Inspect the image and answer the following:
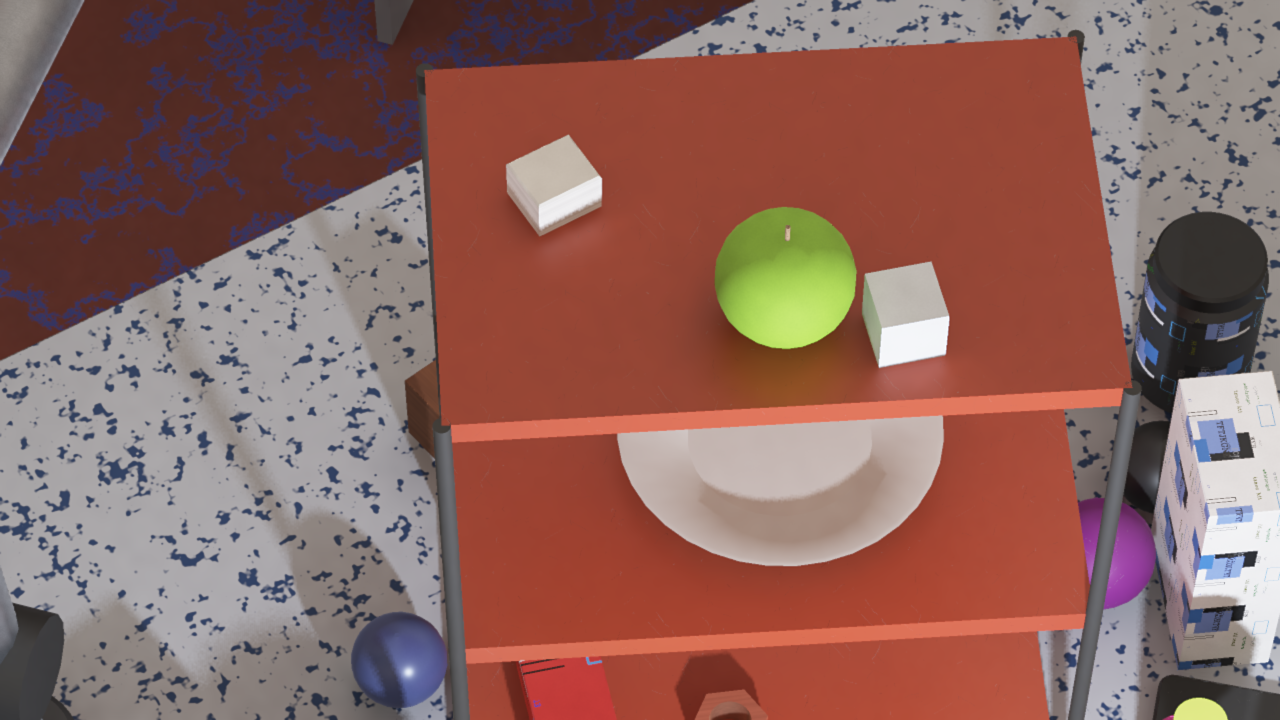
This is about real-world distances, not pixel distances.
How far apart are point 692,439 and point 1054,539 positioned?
20.6 cm

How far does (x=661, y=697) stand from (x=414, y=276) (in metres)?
0.35

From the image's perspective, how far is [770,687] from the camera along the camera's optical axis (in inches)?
98.96

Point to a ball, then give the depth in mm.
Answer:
[399,660], 2481 mm

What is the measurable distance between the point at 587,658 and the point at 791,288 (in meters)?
0.48

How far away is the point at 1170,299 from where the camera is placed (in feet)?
8.39

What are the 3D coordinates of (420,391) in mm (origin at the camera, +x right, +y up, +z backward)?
(-133, -19, -2583)

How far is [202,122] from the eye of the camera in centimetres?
370.5

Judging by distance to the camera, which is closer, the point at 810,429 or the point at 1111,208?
the point at 810,429

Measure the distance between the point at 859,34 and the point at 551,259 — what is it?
0.70 meters

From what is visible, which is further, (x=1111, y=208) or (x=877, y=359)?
(x=1111, y=208)

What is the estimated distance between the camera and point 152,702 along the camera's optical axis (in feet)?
8.29

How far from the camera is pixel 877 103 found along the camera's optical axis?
87.24 inches

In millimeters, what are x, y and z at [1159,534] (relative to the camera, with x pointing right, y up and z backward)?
(312, -105, -2559)

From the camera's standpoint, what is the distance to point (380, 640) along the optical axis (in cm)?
248.6

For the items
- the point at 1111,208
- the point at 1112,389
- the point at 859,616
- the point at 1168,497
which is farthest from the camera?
the point at 1111,208

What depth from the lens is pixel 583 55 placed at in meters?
3.75

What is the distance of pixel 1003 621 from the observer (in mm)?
2292

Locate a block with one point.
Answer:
(554, 185)
